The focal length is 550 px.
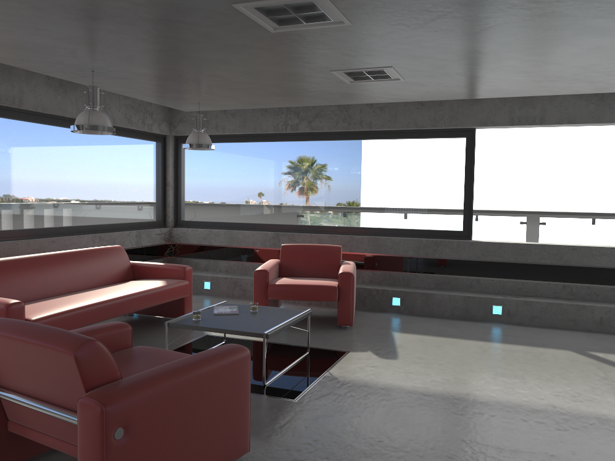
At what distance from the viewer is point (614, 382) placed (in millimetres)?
4617

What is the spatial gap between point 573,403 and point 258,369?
2.54 meters

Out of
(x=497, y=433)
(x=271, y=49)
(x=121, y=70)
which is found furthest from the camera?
(x=121, y=70)

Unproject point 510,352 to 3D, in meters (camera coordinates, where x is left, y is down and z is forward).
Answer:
(-2.03, 1.22, 5.48)

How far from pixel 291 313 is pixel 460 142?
3727mm

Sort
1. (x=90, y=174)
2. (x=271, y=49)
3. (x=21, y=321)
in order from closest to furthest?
(x=21, y=321)
(x=271, y=49)
(x=90, y=174)

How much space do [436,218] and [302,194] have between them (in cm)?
201

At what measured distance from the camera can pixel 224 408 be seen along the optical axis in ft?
9.63

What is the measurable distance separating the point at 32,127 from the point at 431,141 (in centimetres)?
507

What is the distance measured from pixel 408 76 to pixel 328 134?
301 cm

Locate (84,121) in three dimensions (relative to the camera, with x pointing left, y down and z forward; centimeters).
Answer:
(200, -98, 491)

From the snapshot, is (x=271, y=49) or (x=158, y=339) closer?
(x=271, y=49)

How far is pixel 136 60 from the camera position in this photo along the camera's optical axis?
4.59 meters

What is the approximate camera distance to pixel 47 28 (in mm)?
3741

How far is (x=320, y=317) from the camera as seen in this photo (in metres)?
6.89

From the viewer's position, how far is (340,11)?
3.28m

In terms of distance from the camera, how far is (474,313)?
6884 millimetres

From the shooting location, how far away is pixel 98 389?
240cm

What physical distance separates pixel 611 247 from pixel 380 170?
3.09 metres

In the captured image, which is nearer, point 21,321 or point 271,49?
point 21,321

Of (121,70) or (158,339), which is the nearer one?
(121,70)

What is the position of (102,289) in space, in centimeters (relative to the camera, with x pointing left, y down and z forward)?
(216, 62, 580)

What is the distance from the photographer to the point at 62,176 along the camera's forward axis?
22.8ft
